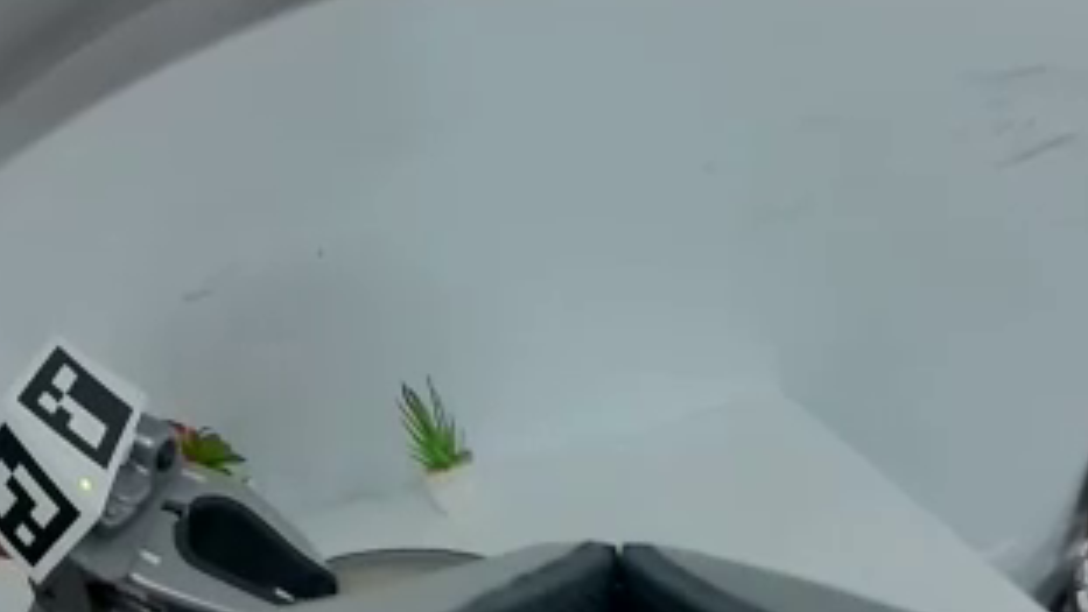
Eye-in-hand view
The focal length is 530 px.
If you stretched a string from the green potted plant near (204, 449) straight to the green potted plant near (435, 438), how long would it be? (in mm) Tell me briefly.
approx 267 millimetres
